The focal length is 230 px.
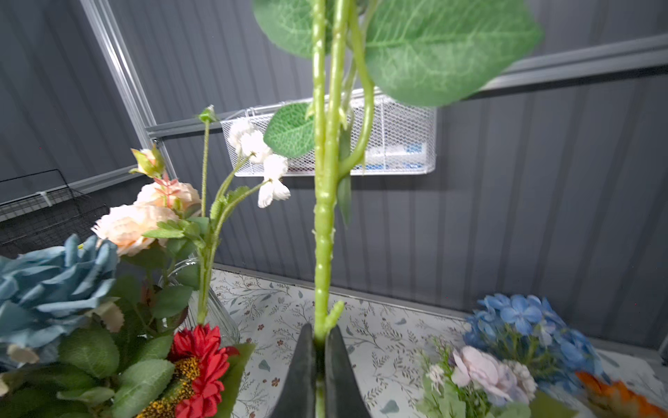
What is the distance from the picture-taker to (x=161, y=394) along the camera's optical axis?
18.0 centimetres

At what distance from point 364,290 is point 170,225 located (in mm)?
533

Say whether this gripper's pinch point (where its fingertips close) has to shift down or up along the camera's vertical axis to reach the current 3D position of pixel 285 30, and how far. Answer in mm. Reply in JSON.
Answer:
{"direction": "up", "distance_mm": 100}

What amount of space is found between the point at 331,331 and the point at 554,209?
501 mm

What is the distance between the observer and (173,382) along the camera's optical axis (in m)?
0.186

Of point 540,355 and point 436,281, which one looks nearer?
point 540,355

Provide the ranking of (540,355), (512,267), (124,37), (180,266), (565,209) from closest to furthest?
(180,266) < (540,355) < (565,209) < (512,267) < (124,37)

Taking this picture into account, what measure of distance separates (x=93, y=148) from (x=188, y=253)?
2.052ft

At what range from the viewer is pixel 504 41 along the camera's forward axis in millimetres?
54

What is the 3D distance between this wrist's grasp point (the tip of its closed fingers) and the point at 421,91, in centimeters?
8.9

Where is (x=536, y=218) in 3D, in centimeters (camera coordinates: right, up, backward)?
(37.9, -2.4, -41.2)

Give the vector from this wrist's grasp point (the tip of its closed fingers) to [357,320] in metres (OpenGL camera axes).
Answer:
(0.084, -0.208, -0.457)

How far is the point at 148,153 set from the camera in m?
0.275

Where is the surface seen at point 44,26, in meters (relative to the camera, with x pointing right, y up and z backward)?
(-0.650, 0.389, -0.547)

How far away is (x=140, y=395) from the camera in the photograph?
17.3 cm

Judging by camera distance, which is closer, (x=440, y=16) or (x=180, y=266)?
(x=440, y=16)

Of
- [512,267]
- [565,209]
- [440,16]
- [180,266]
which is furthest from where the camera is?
[512,267]

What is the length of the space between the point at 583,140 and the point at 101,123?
104.8 cm

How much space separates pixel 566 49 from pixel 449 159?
0.630 ft

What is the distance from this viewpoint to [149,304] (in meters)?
0.239

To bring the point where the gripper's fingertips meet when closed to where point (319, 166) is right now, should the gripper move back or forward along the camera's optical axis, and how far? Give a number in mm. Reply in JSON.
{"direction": "back", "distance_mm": 21}

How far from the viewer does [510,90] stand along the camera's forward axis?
1.185 ft

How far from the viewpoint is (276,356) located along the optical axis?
1.666 feet

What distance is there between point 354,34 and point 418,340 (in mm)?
556

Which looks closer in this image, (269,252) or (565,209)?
(565,209)

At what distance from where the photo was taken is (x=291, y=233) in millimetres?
684

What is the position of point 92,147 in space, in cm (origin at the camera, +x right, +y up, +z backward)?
(-61.6, 14.0, -62.8)
